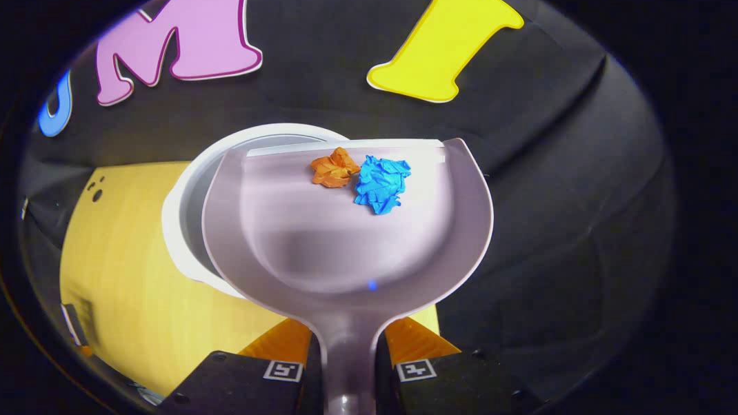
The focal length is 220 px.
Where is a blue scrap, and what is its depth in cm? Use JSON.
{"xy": [377, 190], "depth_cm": 15.5}
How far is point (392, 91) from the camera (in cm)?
22.2
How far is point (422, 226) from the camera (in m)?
0.152
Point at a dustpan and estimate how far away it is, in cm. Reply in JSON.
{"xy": [341, 266], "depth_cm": 14.8}
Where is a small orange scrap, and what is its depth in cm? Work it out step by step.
Position in the image: (334, 168)
Opposite edges: (312, 181), (352, 160)
Apparent size = √((352 - 312)² + (181 - 160)²) = 45 px
Physical size ≈ 3.5 cm
Depth = focal length · physical size / apparent size = 220 · 3.5 / 45 = 17.1 cm
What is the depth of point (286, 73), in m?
0.195
